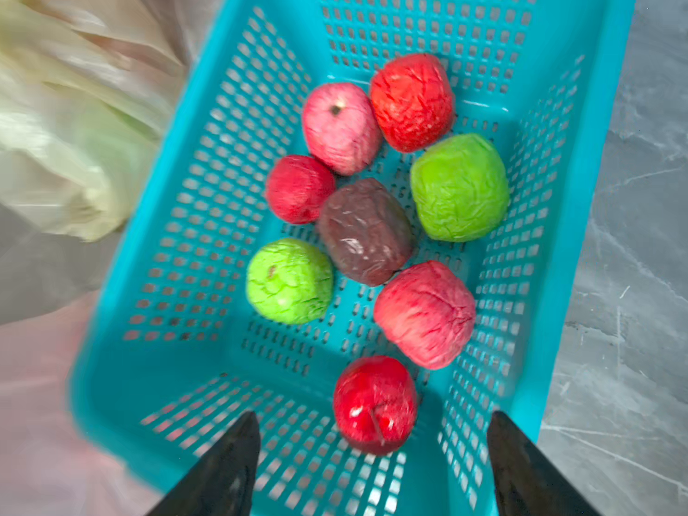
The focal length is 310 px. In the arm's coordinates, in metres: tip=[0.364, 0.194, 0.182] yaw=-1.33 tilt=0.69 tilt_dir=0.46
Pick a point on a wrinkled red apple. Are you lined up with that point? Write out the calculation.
Wrinkled red apple: pixel (374, 395)
Spot straight below the gripper: (408, 370)
Error right in the picture ~ -0.021 m
Error up in the picture ~ -0.012 m
Picture right, in the arm's axes = (cos(yaw), sin(yaw)) = (cos(-1.33), sin(-1.33)) = (0.238, -0.971)
Picture up, in the arm's axes = (-sin(yaw), cos(yaw)) = (0.971, 0.238)
Move = error right * picture right + error up * picture up = -0.021 * (0.238, -0.971) + (-0.012) * (0.971, 0.238) = (-0.017, 0.018) m
New position = tip + move = (0.364, 0.194) + (-0.017, 0.018) = (0.347, 0.212) m
Distance to move = sqrt((-0.017)**2 + 0.018**2) = 0.025 m
Lined up (within 0.02 m)? 0.025 >= 0.02, so no
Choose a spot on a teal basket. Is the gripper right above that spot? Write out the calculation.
Teal basket: pixel (183, 361)
Spot straight below the gripper: (408, 370)
Error right in the picture ~ -0.180 m
Error up in the picture ~ 0.002 m
Picture right, in the arm's axes = (cos(yaw), sin(yaw)) = (cos(-1.33), sin(-1.33)) = (0.238, -0.971)
Picture up, in the arm's axes = (-sin(yaw), cos(yaw)) = (0.971, 0.238)
Move = error right * picture right + error up * picture up = -0.180 * (0.238, -0.971) + 0.002 * (0.971, 0.238) = (-0.041, 0.175) m
New position = tip + move = (0.364, 0.194) + (-0.041, 0.175) = (0.323, 0.369) m
Distance to move = sqrt((-0.041)**2 + 0.175**2) = 0.180 m
Lined up (within 0.02 m)? 0.180 >= 0.02, so no
